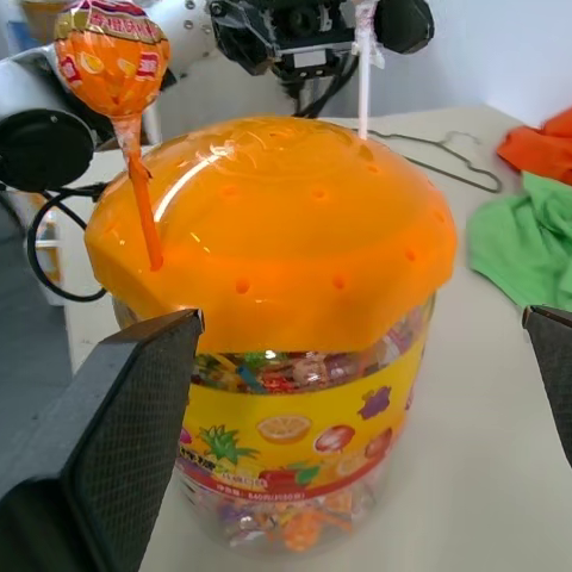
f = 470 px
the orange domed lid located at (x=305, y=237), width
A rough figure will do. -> 14 centimetres
